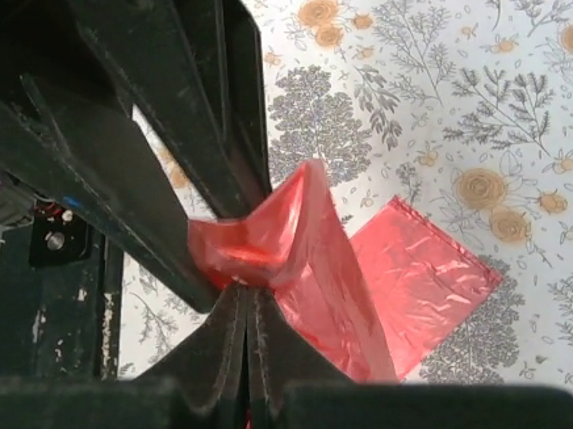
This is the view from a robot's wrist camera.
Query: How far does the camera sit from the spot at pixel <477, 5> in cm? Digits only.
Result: 53.7
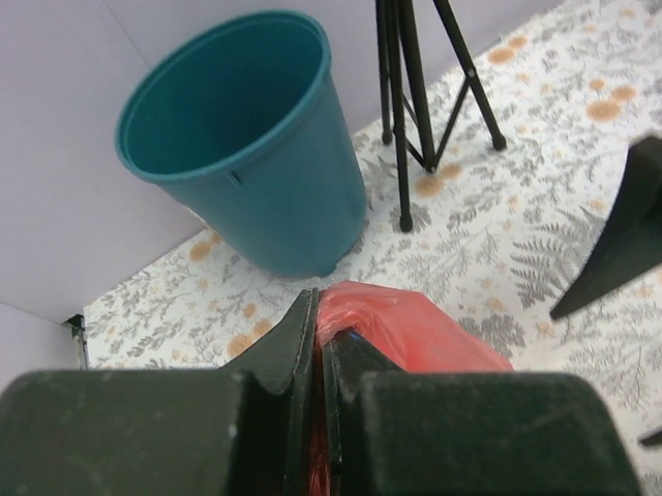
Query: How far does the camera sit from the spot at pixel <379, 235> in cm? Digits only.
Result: 58.7
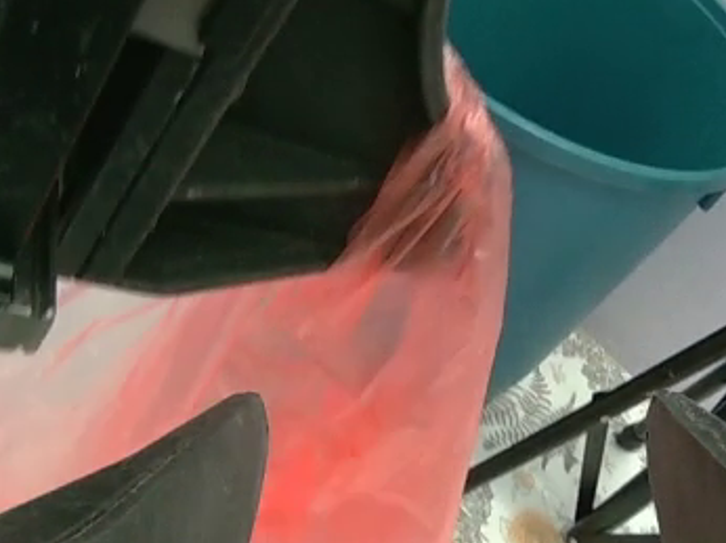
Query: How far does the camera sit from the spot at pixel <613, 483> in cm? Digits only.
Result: 57.4
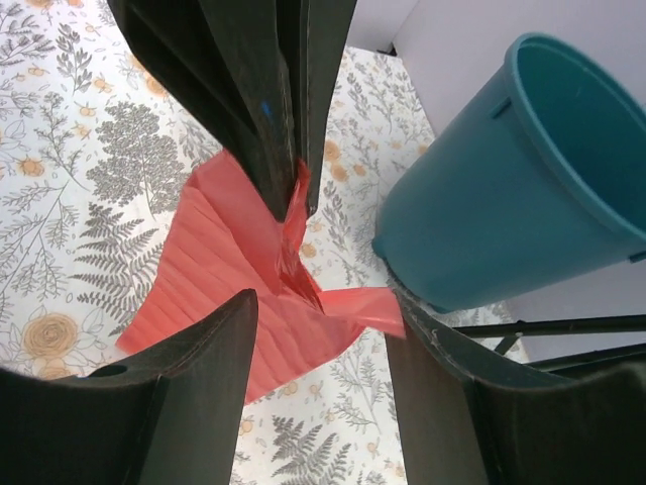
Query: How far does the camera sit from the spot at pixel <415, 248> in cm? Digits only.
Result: 46.8
